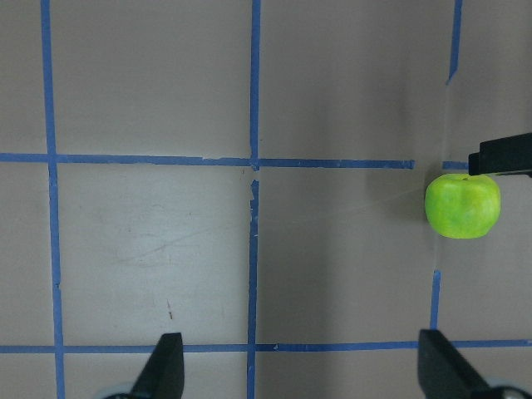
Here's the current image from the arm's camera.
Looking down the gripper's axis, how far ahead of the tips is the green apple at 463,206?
About 26.1 cm
